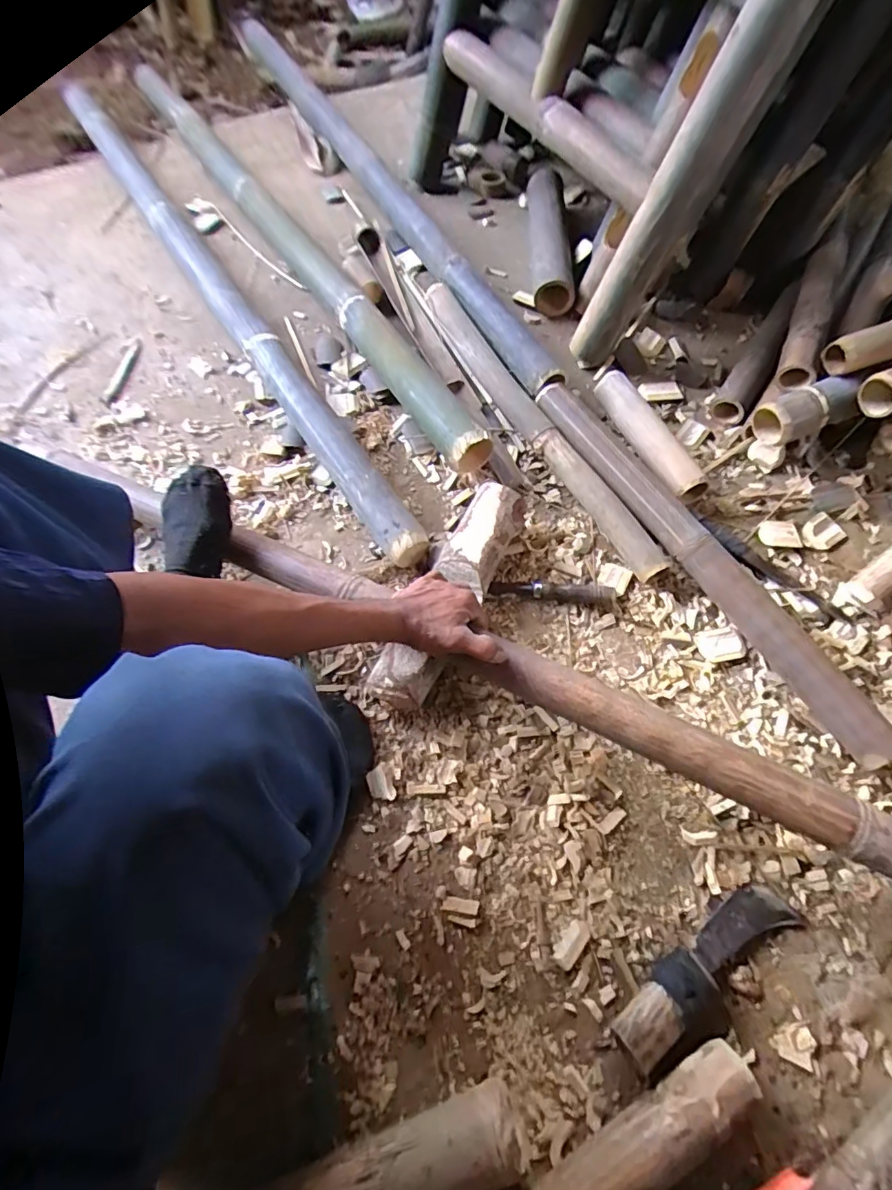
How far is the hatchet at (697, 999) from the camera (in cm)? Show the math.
Endpoints: (769, 890), (637, 1071)
Real size ≈ 23.2 cm
Apparent size = √((769 - 637)² + (1071 - 890)²) = 224 px
Focal length ≈ 520 px
Distance from the camera = focal length · real size / apparent size = 520 · 23.2 / 224 = 53.9 cm
